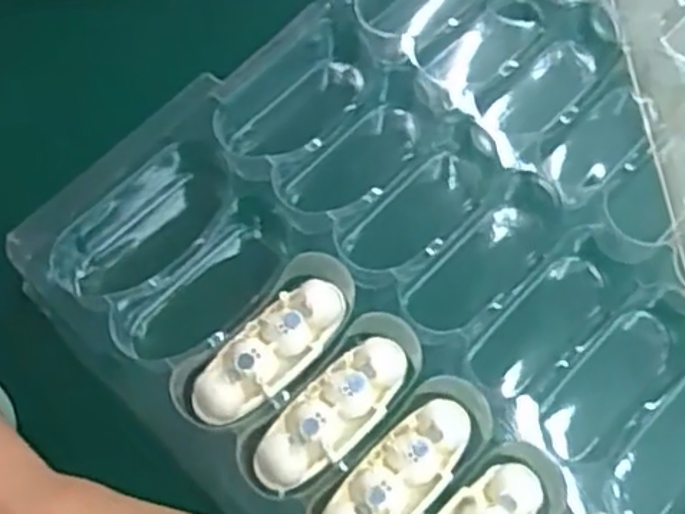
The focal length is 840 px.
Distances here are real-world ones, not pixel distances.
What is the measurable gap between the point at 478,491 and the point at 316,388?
6.5cm

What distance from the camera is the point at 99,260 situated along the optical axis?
0.32 meters

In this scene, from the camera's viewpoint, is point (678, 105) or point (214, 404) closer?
point (214, 404)

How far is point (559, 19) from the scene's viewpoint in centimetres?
35.2

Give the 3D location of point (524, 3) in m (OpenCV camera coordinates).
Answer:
(0.078, -0.109, 0.357)

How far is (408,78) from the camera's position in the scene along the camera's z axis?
0.34 meters

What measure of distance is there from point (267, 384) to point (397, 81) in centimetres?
13.3

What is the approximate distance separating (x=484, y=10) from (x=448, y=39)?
0.079ft

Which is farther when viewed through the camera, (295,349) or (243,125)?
(243,125)

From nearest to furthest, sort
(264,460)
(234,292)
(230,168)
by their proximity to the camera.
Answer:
(264,460)
(230,168)
(234,292)

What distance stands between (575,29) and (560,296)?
0.12 meters

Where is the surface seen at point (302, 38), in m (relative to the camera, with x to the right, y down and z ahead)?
(-0.016, -0.089, 0.339)

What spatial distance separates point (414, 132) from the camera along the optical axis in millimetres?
346

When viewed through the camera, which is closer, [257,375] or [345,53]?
[257,375]

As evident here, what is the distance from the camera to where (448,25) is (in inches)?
13.74

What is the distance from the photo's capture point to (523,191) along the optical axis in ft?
1.07

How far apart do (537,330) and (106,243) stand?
16.9 centimetres

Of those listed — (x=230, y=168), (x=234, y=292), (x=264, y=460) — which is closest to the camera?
(x=264, y=460)

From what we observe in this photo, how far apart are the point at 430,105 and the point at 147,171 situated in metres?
0.12

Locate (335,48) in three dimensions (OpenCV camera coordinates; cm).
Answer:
(-0.3, -8.5, 34.2)

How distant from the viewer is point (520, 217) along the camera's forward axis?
0.33 m

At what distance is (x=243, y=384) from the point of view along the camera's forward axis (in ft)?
0.94

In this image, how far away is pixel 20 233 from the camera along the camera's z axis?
29.5 centimetres
